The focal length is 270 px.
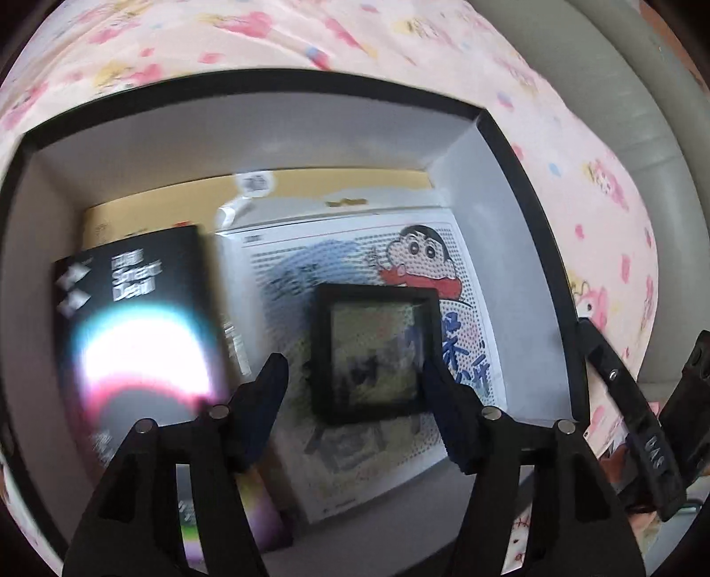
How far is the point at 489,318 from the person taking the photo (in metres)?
0.18

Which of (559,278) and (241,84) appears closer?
(241,84)

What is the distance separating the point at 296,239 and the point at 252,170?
0.07 metres

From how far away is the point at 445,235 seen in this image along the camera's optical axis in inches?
7.38

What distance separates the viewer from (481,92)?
0.24 m

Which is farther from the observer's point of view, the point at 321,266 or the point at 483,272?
the point at 483,272

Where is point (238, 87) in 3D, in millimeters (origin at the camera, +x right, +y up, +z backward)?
(-57, 101, -99)

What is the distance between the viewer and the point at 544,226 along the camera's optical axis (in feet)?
0.43

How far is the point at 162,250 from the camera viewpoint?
11.6 cm

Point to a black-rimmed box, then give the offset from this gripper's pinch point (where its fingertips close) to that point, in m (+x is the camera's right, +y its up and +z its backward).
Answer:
[528,186], offset (0.111, 0.100, -0.005)

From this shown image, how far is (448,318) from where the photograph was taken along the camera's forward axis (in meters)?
0.17

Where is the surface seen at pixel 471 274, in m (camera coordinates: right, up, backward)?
(0.089, 0.011, -0.188)

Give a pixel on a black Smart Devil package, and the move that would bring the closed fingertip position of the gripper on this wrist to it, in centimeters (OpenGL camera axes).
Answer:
[133, 319], offset (-10.9, 2.0, 2.8)

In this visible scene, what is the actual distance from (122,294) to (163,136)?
88mm

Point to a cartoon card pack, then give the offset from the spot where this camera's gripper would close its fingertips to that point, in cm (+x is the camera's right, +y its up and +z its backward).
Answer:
(426, 257), offset (4.9, 5.6, -4.4)

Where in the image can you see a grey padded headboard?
(657, 111)

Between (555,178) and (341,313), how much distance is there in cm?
28.7

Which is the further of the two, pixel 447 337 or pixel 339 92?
pixel 447 337

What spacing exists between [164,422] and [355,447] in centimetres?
10.2

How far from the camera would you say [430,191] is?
0.21m

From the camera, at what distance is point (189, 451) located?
5.7cm
